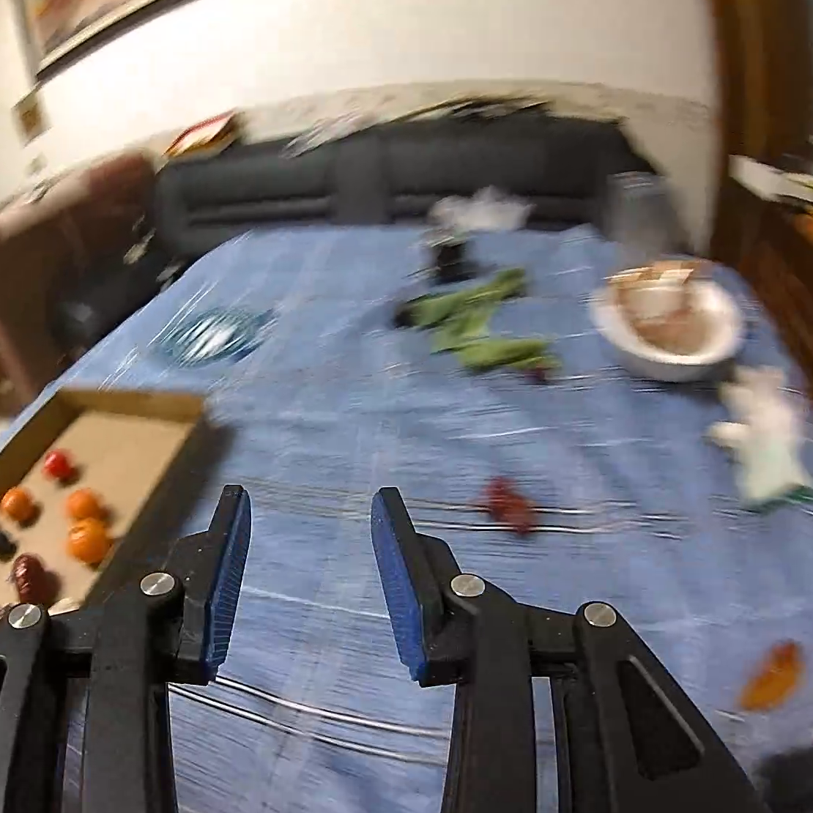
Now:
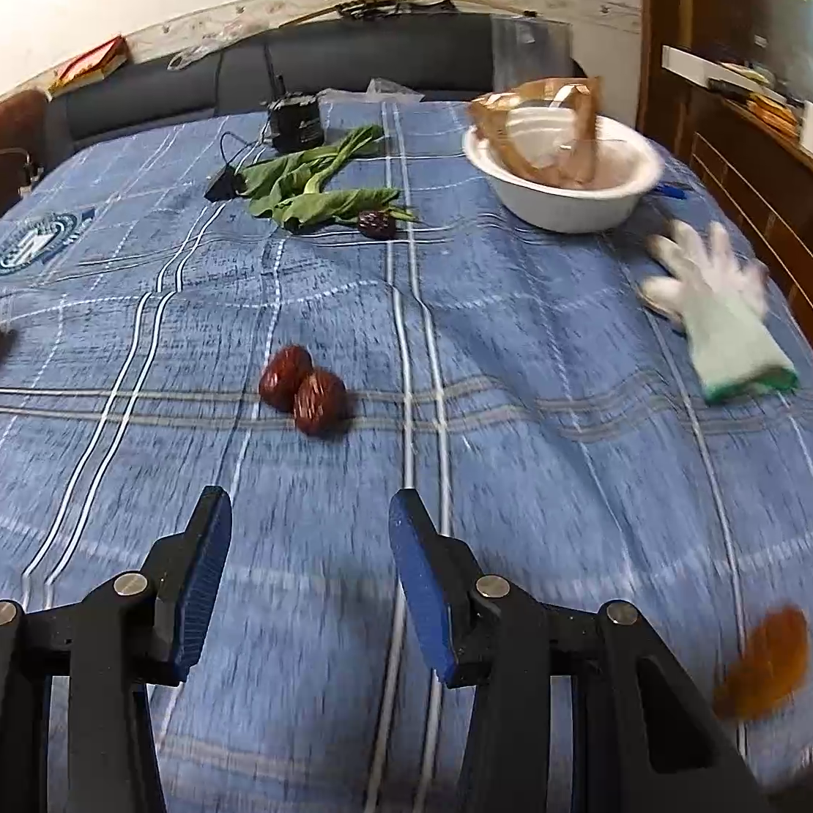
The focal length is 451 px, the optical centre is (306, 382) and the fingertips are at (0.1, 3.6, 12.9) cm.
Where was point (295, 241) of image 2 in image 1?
[479, 384]
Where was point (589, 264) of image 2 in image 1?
[684, 411]
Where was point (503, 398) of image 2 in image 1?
[627, 514]
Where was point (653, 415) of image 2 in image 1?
[716, 523]
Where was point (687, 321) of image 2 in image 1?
[747, 454]
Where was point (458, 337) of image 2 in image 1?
[600, 470]
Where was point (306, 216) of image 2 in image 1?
[480, 360]
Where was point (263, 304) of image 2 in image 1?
[466, 437]
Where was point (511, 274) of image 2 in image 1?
[633, 421]
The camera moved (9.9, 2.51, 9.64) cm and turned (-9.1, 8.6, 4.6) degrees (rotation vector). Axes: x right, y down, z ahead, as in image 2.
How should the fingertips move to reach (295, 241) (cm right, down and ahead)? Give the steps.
Same point in image 1: (479, 384)
Lens distortion: too large to triangulate
Estimated depth ≈ 29.0 cm
Right of the camera ≈ -0.7 cm
Down from the camera ≈ -9.4 cm
From the fingertips = (right, down, depth) − fingertips = (-0.7, -9.4, 29.0) − (0.1, 3.6, 12.9) = (-0.8, -13.0, 16.1) cm
Would closing now pinch that exact spot? no
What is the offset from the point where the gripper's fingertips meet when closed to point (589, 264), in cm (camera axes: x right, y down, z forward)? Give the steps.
Same point in image 1: (684, 411)
Lens distortion: too large to triangulate
Estimated depth ≈ 23.5 cm
Right of the camera ≈ 17.7 cm
Down from the camera ≈ -7.4 cm
From the fingertips = (right, down, depth) − fingertips = (17.7, -7.4, 23.5) − (0.1, 3.6, 12.9) = (17.6, -11.0, 10.6) cm
Would closing now pinch that exact spot? no
